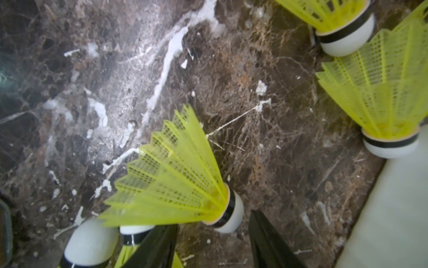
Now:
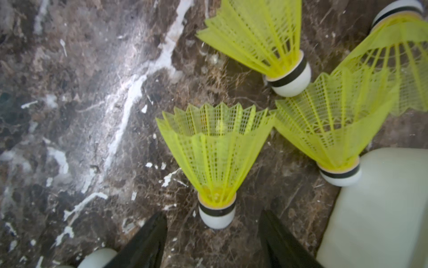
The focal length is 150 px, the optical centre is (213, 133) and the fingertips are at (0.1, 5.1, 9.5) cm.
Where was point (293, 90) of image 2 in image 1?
[344, 49]
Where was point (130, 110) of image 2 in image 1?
[170, 64]
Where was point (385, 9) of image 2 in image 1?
out of view
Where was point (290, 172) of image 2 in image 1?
[331, 143]
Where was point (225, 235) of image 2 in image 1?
[259, 203]
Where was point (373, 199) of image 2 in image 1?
out of view
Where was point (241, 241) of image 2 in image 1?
[274, 210]
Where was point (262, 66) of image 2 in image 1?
[312, 19]
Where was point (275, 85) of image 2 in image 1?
[326, 41]
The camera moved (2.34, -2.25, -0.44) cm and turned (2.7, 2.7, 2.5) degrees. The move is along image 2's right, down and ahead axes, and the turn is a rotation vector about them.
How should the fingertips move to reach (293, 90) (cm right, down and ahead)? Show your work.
Match in image 1: (344, 49)
Lens distortion: small
Corrected for the turn = (344, 49) rotated by (-2.7, -2.7, -2.5) degrees = (326, 56)
Disparity in y = 56 − 90 = -34 px
Pixels from centre = 56 − 133 = -77 px
Depth = (focal length × move down − pixels from centre × move ahead) ÷ disparity = (150 × (-2.25) − (-77) × (-0.44)) ÷ (-34) = (-337.5 − 33.88) ÷ (-34) = -371.38 ÷ (-34) = 10.9 cm
Right of the camera ≈ 5.8 cm
Down from the camera ≈ -2.9 cm
Offset = (right, down, depth) − fingertips = (5.8, -2.9, 10.9) − (0.1, 5.1, 9.5) = (5.7, -8.0, 1.4) cm
Between the fingers? no
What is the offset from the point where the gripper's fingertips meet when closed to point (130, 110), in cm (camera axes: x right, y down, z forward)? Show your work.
Match in image 1: (170, 64)
Lens distortion: small, but non-square pixels can throw off triangulation
Depth ≈ 10.8 cm
Right of the camera ≈ -6.0 cm
Down from the camera ≈ -1.5 cm
Offset = (right, down, depth) − fingertips = (-6.0, -1.5, 10.8) − (0.1, 5.1, 9.5) = (-6.1, -6.6, 1.3) cm
Between the fingers? no
